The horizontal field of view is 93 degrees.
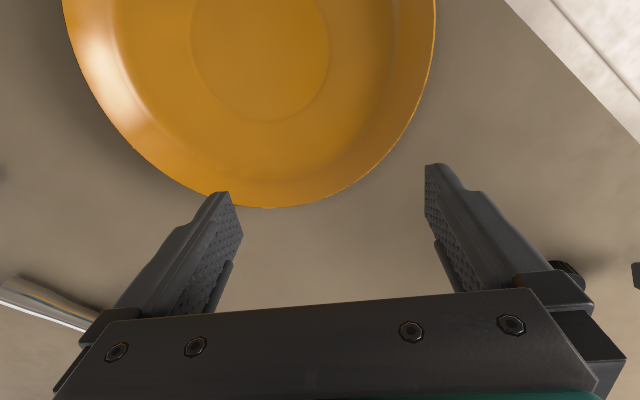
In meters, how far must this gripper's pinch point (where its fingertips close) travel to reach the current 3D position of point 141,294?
0.088

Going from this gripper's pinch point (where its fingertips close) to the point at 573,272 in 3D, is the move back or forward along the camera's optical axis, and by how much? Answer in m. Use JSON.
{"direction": "forward", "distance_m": 0.189}

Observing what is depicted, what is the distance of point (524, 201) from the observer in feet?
1.048

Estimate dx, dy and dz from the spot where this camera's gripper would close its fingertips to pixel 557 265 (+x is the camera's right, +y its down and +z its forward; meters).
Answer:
(0.269, 0.074, 0.196)

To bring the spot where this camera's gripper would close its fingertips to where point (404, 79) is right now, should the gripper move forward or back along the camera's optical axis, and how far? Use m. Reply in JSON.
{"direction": "forward", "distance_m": 0.083}

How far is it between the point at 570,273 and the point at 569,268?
0.012 metres

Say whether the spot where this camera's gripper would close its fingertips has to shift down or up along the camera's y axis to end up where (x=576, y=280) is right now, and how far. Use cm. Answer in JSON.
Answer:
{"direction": "down", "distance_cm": 8.9}

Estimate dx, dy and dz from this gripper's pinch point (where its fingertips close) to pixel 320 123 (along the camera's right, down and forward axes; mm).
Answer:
(-3, -70, 119)

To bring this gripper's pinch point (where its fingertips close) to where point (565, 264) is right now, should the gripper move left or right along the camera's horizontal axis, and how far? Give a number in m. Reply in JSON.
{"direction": "right", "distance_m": 0.282}

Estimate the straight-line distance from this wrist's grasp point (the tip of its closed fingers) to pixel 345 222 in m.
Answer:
0.188

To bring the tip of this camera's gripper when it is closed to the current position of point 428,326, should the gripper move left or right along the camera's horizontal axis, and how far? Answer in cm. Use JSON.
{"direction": "right", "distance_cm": 1.7}

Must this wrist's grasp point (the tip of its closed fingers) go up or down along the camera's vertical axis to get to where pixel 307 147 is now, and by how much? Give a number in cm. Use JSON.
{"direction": "up", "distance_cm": 5.0}

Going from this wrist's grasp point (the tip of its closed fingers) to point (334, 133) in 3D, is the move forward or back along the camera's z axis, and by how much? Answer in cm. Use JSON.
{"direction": "forward", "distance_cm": 12.1}

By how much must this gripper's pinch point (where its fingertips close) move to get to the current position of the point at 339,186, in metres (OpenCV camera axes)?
(0.014, -0.013, 0.119)

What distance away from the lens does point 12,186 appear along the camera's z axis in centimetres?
32.6

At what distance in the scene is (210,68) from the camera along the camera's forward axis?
0.256m

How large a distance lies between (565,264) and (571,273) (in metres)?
0.017

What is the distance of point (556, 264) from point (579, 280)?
27 millimetres

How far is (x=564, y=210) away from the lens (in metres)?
0.324

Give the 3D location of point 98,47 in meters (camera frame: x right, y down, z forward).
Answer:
(-0.167, -0.115, 0.230)
